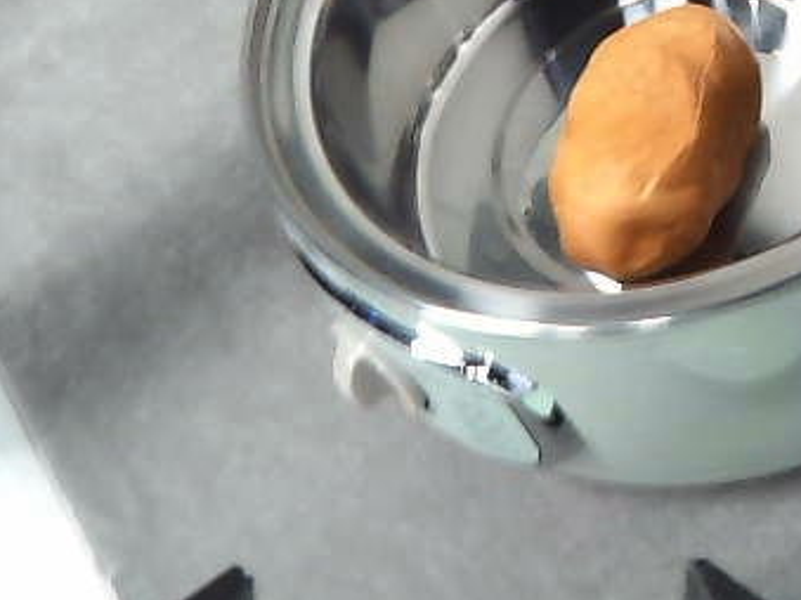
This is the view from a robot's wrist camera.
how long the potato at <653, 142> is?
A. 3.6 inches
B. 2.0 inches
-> A
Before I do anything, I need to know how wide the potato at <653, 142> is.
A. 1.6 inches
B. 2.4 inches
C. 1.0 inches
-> B
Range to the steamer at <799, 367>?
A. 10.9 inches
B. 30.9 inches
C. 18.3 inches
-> A
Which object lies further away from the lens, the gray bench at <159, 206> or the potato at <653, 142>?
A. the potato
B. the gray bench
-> B
